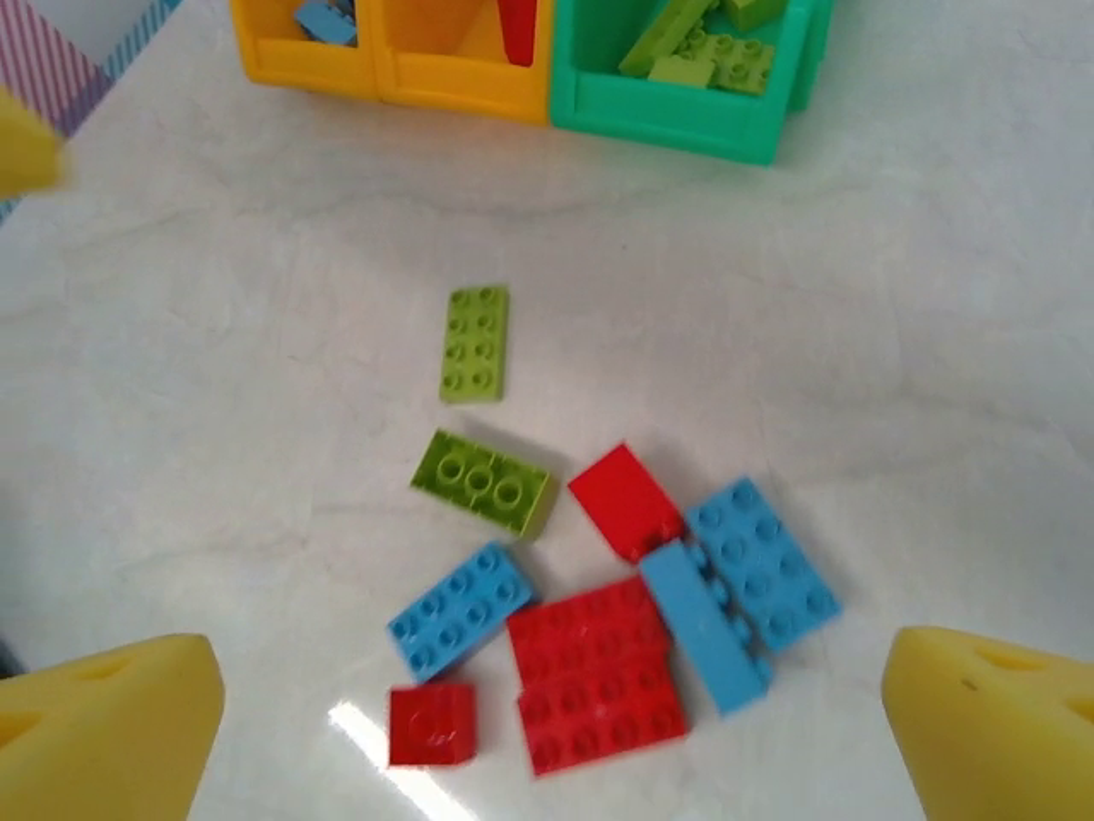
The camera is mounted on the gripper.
In the camera image, which one lacks the other on its left side: the blue brick @ [438, 631] or the lime green brick @ [670, 69]? Return JSON.
=> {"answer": "the blue brick"}
After rotating the photo 90 degrees clockwise, is the blue brick @ [438, 631] higher or lower than the lime green brick @ [670, 69]? Return JSON.
=> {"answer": "higher"}
